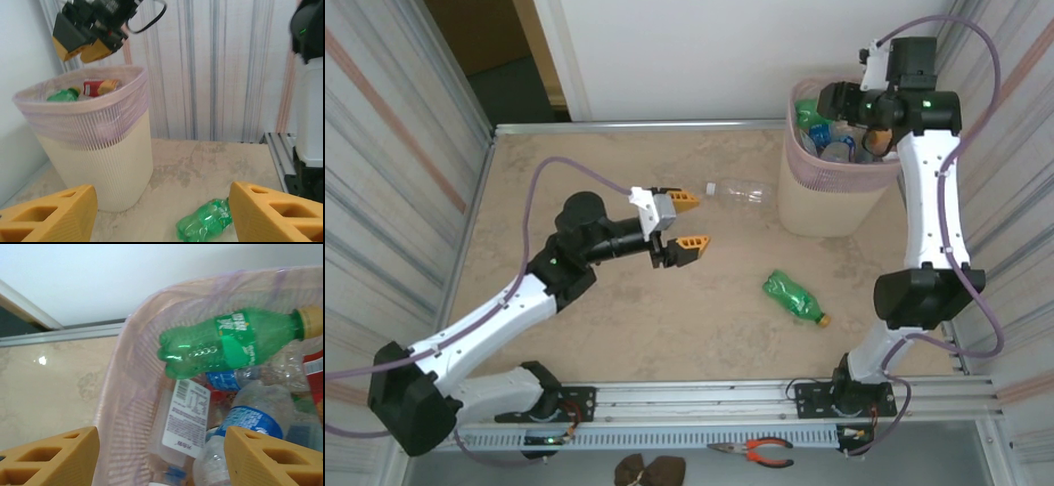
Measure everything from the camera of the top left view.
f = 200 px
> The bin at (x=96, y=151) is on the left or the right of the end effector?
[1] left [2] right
1
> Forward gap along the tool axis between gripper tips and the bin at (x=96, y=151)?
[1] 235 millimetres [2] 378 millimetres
1
